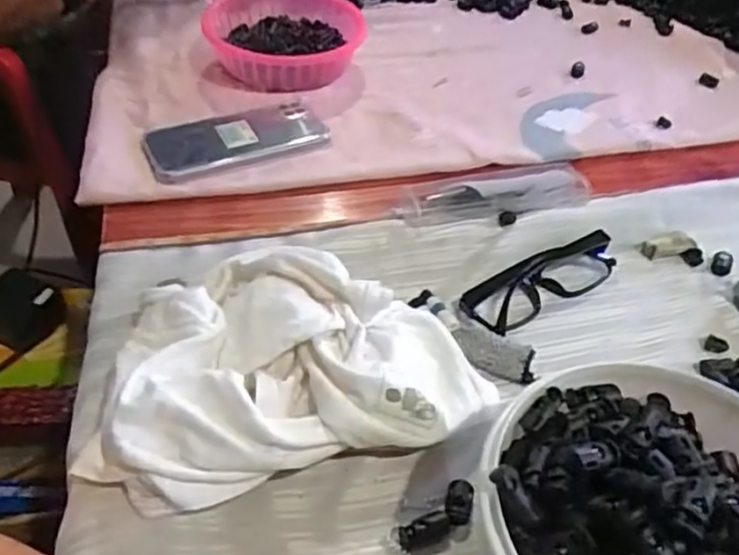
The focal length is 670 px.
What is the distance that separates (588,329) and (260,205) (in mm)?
301

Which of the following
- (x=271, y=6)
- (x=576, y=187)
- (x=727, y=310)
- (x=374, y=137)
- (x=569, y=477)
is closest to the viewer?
(x=569, y=477)

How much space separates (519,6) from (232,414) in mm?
947

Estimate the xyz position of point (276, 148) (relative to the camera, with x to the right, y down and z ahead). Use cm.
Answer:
(-9.4, -13.1, 67.9)

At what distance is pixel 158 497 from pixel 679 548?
0.251 m

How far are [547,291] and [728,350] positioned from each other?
128mm

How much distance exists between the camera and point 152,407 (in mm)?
351

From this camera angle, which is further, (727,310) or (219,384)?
(727,310)

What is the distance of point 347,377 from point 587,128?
0.488 metres

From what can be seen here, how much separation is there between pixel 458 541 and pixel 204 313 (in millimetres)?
194

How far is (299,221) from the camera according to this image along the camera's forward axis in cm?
58.0

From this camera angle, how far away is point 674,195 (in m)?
0.609

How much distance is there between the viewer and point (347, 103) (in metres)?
0.775

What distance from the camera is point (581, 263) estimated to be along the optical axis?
1.727 ft

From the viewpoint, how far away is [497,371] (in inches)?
17.45

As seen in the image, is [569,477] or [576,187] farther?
[576,187]

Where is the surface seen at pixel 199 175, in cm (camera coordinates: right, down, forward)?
(-16.6, -10.0, 65.1)

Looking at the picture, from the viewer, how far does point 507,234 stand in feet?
1.790

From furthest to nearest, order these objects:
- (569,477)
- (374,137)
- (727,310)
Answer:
(374,137) → (727,310) → (569,477)

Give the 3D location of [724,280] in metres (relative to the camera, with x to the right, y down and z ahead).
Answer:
(0.278, 0.002, 0.530)

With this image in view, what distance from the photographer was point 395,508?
37.6cm

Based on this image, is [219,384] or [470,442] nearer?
[219,384]

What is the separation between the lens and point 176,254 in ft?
1.773
